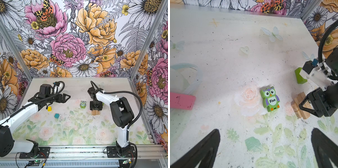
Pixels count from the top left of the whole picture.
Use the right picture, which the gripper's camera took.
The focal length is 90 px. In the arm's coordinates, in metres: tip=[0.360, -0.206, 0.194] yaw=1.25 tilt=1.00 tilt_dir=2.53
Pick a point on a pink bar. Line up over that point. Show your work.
Pink bar: at (175, 100)
Spot straight below the gripper: (235, 133)
Offset right in the picture: about -0.136 m
Offset up in the picture: about 0.061 m
Picture right, in the arm's axes = (cos(yaw), sin(yaw)) = (cos(1.25), sin(1.25)) = (0.315, 0.949)
Picture up, in the arm's axes = (-sin(yaw), cos(yaw)) = (-0.949, 0.315)
Move = offset right * picture right + offset up * picture up = -0.136 * (0.315, 0.949) + 0.061 * (-0.949, 0.315) = (-0.101, -0.110) m
Goal = tip + move = (0.360, -0.206) + (-0.101, -0.110) = (0.259, -0.316) m
Distance to move = sqrt((-0.101)^2 + (-0.110)^2) = 0.149 m
Already lined up (within 0.02 m)? 0.149 >= 0.02, so no
